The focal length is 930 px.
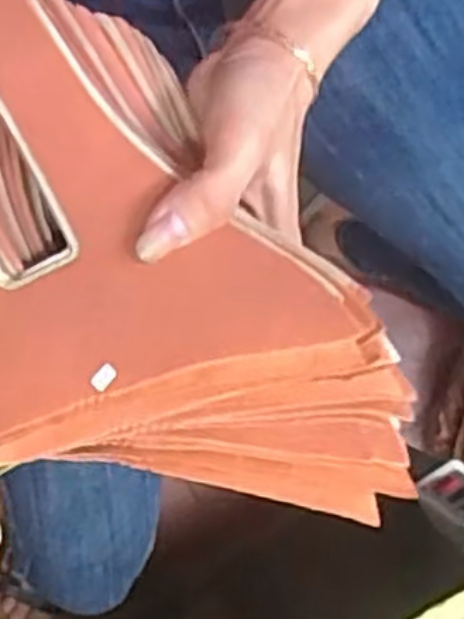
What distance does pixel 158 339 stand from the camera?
1.003 feet

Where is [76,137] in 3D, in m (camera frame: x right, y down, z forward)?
(-0.059, -0.065, 0.346)

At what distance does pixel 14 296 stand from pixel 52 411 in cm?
4.6

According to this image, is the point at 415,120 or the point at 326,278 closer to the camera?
the point at 326,278

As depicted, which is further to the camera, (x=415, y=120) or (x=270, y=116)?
(x=415, y=120)

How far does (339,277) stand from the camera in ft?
1.042

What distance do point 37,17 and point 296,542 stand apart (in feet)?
2.193

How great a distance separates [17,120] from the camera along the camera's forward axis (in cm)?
34.7

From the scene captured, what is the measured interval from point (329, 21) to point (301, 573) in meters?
0.635

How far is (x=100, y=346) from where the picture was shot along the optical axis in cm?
31.0

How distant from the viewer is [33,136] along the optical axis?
34.5 centimetres

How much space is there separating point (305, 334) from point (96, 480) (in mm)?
316

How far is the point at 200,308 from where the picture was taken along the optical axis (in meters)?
0.308

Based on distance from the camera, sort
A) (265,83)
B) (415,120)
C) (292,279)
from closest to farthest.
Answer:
1. (292,279)
2. (265,83)
3. (415,120)

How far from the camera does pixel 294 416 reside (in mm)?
322

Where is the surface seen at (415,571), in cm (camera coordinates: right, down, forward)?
(15.8, 22.9, 84.6)

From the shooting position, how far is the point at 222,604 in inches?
35.46

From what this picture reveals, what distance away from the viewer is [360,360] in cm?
30.7

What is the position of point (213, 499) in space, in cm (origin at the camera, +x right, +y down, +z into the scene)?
(-2.0, 19.4, 96.3)

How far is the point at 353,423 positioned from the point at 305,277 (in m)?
0.053

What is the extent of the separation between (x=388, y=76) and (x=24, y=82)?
25.4 centimetres

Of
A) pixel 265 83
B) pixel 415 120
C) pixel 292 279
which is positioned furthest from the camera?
pixel 415 120
